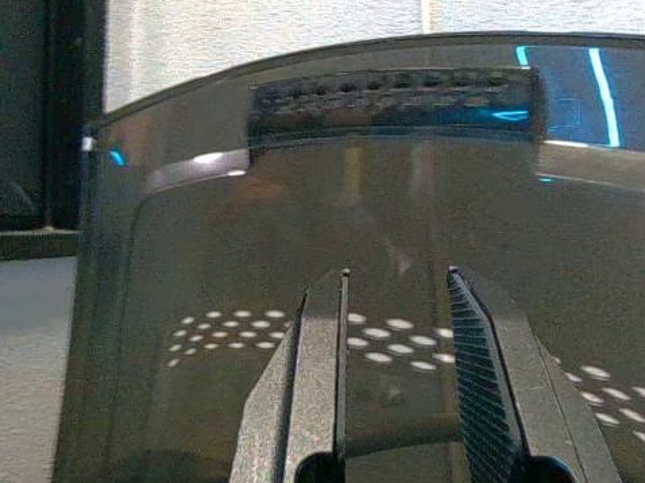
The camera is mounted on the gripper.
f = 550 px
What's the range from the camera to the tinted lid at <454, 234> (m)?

Roughly 0.25m from the viewpoint.

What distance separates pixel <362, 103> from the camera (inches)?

10in, roughly.

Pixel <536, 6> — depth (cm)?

It's 40cm away.

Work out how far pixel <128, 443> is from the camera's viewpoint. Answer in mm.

That's 368mm.

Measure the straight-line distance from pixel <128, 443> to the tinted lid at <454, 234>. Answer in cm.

Somewhere around 26cm.

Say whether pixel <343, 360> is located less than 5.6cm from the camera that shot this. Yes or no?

No

